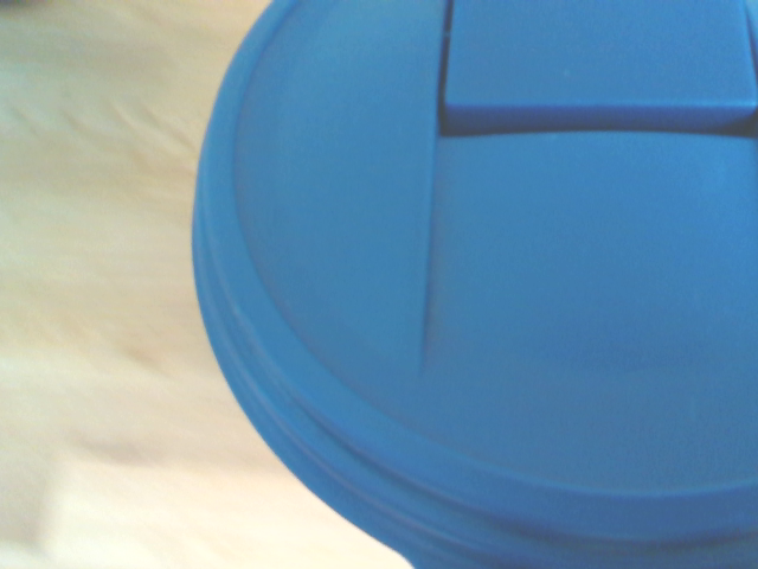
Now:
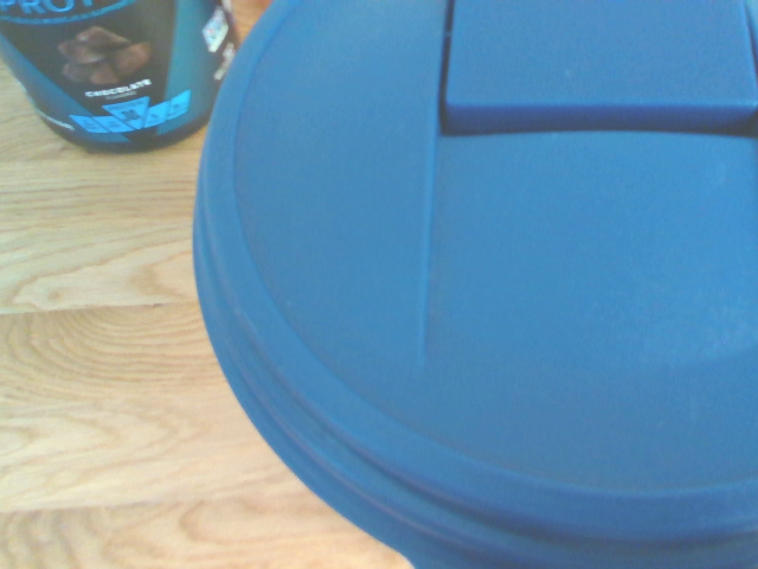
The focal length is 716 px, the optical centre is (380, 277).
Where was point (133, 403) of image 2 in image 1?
out of view
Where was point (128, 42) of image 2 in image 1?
out of view
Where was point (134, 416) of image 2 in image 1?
out of view
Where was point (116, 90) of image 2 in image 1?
out of view
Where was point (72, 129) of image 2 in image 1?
out of view
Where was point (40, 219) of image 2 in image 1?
out of view
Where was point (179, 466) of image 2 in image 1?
out of view
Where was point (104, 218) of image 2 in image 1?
out of view
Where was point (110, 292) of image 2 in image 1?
out of view
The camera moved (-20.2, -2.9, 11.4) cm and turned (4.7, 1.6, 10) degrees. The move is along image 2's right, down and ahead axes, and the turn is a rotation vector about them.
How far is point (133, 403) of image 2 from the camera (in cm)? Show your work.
In image 1: out of view, so can't triangulate
Estimated depth ≈ 35.2 cm
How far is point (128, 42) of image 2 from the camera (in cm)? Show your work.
In image 1: out of view, so can't triangulate
Estimated depth ≈ 36.4 cm
